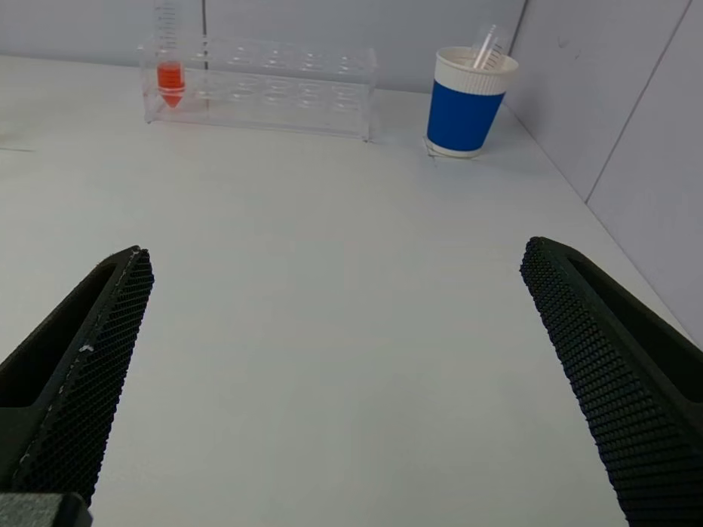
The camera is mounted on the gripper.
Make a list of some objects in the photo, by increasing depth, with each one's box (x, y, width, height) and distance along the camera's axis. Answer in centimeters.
1. blue and white paper cup: [427, 47, 91, 111], 45.9 cm
2. clear plastic tube: [469, 24, 40, 47], 47.7 cm
3. centrifuge tube with red liquid: [157, 60, 28, 48], 49.5 cm
4. clear plastic tube: [155, 0, 30, 108], 49.6 cm
5. clear plastic tube rack: [140, 35, 236, 104], 61.8 cm

